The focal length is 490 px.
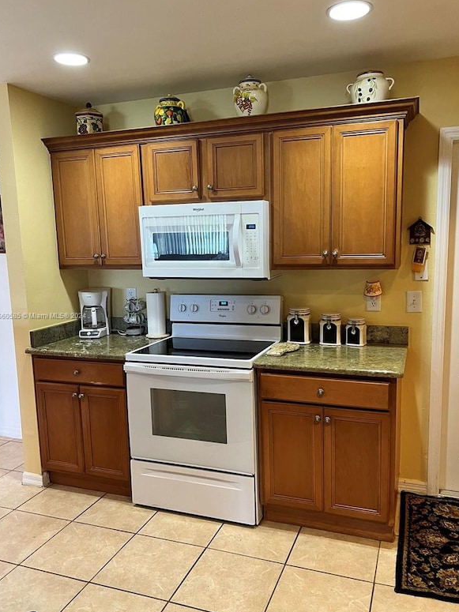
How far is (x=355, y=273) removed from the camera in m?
2.92

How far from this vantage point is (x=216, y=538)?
2.57 metres

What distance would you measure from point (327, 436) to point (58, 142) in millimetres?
2399

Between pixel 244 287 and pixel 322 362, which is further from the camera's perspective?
pixel 244 287

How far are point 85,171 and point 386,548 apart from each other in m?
2.76

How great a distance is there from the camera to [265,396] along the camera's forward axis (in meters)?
2.58

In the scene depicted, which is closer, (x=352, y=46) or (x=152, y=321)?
(x=352, y=46)

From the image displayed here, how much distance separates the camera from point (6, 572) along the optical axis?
235 cm

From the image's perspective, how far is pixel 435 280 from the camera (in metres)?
2.77

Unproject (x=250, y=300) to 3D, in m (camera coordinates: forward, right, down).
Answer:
(3.04, 0.13, -0.03)

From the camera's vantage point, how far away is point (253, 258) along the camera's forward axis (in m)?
2.72

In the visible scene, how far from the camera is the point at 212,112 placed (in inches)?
122

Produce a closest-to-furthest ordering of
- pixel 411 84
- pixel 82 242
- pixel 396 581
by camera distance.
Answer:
pixel 396 581 < pixel 411 84 < pixel 82 242

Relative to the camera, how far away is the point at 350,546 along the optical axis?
2455 millimetres

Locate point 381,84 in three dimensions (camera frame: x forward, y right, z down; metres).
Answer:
(2.51, 0.77, -1.13)

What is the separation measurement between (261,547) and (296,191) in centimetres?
188

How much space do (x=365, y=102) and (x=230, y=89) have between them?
0.91 m

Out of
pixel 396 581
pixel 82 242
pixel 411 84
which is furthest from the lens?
pixel 82 242

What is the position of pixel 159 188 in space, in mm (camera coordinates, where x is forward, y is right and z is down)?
(2971, -422, -707)

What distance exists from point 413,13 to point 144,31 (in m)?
1.17

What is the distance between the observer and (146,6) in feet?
6.54

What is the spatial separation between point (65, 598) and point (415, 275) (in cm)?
241

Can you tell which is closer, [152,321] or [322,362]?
[322,362]
